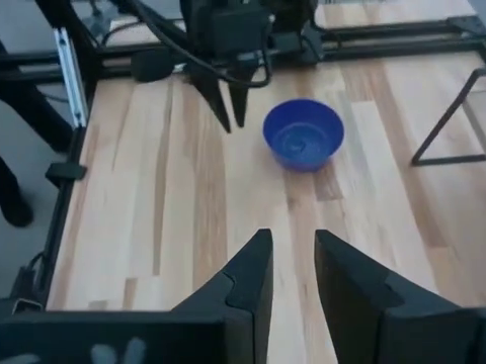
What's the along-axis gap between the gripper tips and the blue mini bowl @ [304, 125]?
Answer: 0.439 metres
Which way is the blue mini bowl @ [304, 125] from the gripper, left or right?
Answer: right
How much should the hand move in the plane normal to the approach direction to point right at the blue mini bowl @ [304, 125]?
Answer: 0.057 metres to the right, 0.044 metres down
